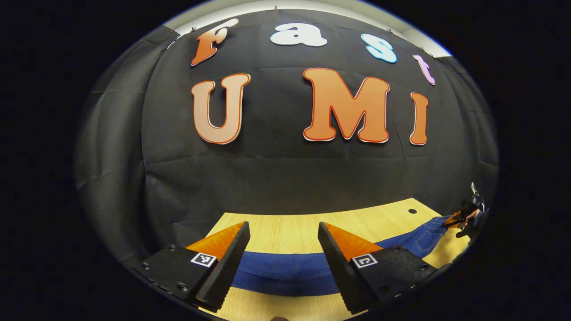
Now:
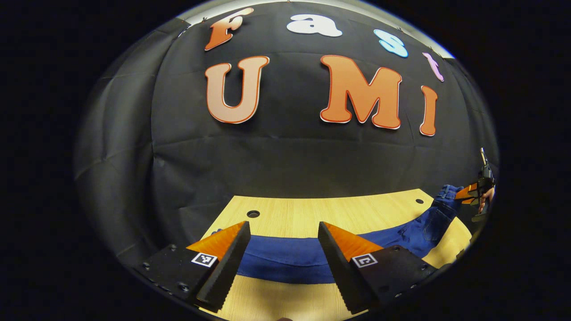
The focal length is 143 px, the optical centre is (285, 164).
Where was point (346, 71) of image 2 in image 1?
[330, 85]
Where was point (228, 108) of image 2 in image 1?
[214, 128]
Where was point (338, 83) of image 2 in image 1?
[321, 98]
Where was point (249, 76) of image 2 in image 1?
[231, 96]
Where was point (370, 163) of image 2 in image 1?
[357, 178]
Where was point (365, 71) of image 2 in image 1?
[350, 83]
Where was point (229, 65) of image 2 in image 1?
[213, 83]
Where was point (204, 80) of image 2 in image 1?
[191, 99]
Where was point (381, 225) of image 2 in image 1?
[371, 239]
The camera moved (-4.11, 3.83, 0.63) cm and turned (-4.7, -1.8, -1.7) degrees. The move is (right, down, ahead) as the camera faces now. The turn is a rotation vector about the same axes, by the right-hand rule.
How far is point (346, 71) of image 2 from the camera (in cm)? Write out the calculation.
Match in image 1: (330, 85)
Lens distortion: too large to triangulate
Depth ≈ 38.1 cm
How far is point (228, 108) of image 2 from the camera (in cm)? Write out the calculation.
Match in image 1: (214, 128)
Lens distortion: too large to triangulate
Depth ≈ 50.1 cm
